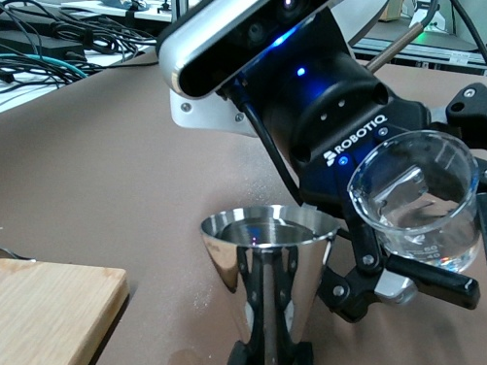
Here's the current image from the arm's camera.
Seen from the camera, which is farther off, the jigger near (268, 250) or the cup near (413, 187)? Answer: the cup
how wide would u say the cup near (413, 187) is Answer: about 54 mm
